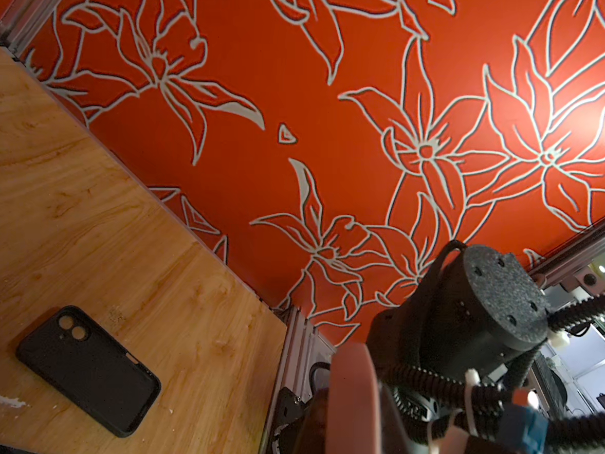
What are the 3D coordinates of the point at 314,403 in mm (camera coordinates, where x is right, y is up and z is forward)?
(4, -41, 89)

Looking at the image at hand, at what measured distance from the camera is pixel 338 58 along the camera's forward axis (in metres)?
0.627

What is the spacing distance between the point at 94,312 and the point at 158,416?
0.148 meters

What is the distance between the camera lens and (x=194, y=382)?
1.757 ft

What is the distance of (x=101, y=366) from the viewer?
450 millimetres

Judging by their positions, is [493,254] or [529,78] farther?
[529,78]

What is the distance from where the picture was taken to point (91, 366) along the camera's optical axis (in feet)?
1.449

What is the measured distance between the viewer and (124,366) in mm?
470

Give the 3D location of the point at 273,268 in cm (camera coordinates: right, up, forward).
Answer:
(-6.1, -8.7, 82.8)

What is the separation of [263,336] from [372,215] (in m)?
0.323

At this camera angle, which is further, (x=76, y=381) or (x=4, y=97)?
(x=4, y=97)

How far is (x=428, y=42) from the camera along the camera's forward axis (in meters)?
0.592

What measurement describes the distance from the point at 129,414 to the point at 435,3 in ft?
2.391

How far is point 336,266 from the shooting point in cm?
80.5

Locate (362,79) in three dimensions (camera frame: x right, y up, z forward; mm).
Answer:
(117, 263, 635)

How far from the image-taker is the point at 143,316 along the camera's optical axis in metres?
0.535

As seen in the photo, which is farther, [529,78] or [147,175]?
[147,175]

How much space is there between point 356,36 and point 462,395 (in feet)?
1.991

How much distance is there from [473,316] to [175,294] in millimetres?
519

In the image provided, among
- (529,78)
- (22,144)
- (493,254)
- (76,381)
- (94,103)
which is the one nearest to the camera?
(493,254)

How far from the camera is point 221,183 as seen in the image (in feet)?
2.487

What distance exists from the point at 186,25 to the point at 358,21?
31.3 centimetres

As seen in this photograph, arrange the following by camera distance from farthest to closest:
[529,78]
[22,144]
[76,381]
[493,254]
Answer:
[529,78] > [22,144] > [76,381] > [493,254]
